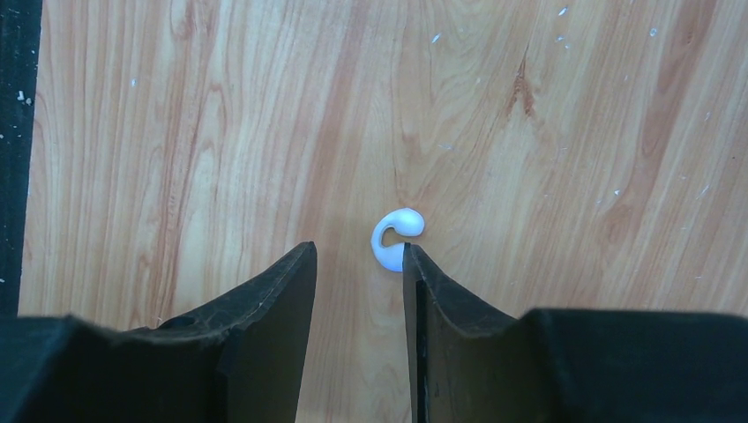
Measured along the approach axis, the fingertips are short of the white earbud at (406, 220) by 23 mm.
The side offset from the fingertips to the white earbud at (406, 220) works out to 22 mm to the right.
